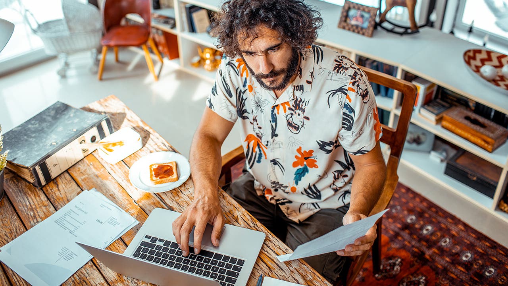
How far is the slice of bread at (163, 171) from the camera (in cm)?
147.5
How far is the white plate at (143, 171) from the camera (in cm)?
150.2
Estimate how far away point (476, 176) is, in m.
2.420
